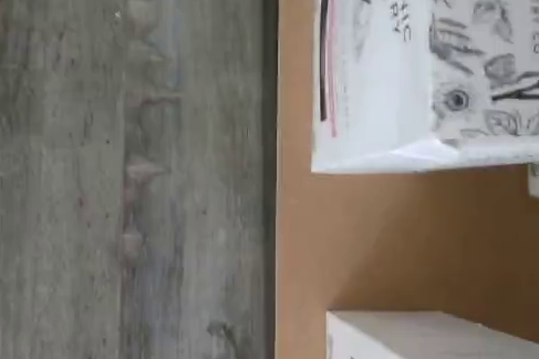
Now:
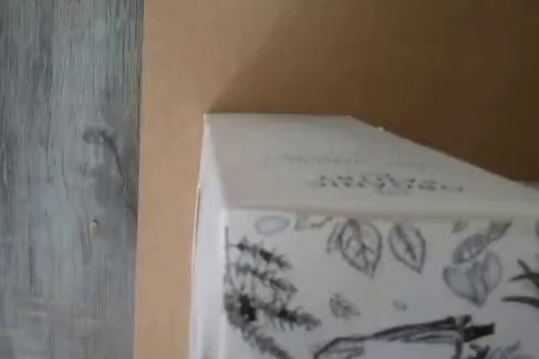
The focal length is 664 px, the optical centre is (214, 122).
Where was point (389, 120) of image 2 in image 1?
[473, 313]
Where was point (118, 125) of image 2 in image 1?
[236, 318]
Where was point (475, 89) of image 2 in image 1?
[538, 286]
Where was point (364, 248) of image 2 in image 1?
out of view
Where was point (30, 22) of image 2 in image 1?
[167, 234]
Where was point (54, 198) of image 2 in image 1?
out of view
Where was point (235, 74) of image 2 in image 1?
[348, 278]
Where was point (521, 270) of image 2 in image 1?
out of view
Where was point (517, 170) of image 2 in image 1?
out of view
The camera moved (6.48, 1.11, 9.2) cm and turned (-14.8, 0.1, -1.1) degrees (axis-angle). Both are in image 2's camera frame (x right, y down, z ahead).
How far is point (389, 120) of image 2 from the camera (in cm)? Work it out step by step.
Match in image 1: (473, 313)
Lens distortion: small
Without the rotation = (473, 313) rotated by (14.8, -0.1, 1.1) degrees = (459, 141)
Disparity in x = 459 − 389 = 70 px
Pixels from centre = 459 − 214 = 245 px
Depth = (focal length × move right − pixels from centre × move ahead) ÷ disparity = (664 × 6.48 − 245 × 9.2) ÷ 70 = (4302.72 − 2254) ÷ 70 = 2048.72 ÷ 70 = 29.3 cm
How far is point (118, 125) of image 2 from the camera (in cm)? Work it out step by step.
Match in image 1: (236, 318)
Lens distortion: small
Without the rotation = (236, 318) rotated by (14.8, -0.1, 1.1) degrees = (232, 141)
Disparity in x = 232 − 118 = 114 px
Pixels from centre = 232 − 214 = 18 px
Depth = (focal length × move right − pixels from centre × move ahead) ÷ disparity = (664 × 6.48 − 18 × 9.2) ÷ 114 = (4302.72 − 165.6) ÷ 114 = 4137.12 ÷ 114 = 36.3 cm
